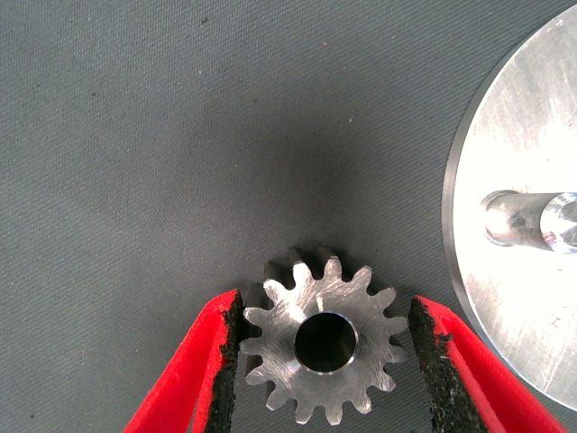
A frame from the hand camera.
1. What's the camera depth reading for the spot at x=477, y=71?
Roughly 11.0 cm.
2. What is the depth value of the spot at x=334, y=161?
Roughly 10.7 cm.
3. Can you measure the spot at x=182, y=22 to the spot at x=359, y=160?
Roughly 6.6 cm.
